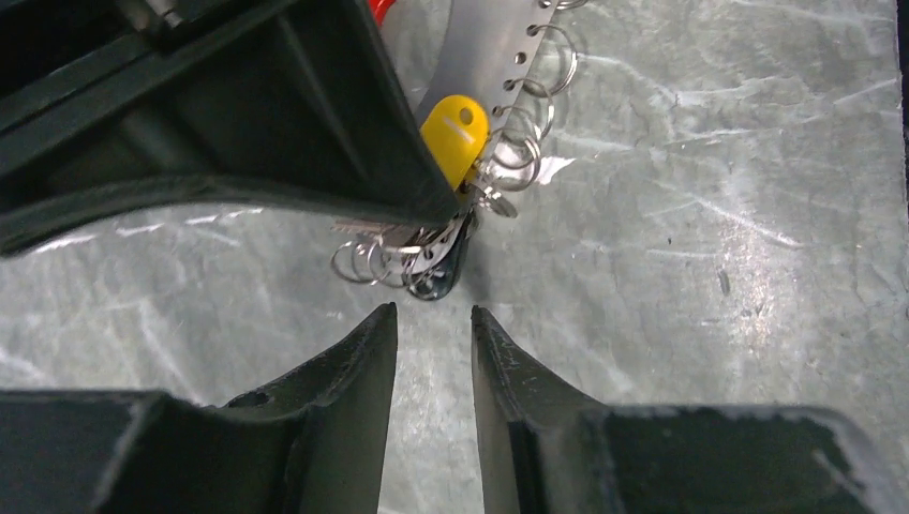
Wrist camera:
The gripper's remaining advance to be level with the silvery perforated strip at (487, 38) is 0.09 m.
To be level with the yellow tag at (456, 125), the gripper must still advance 0.06 m.
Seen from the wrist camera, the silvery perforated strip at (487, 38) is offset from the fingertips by 0.02 m right.
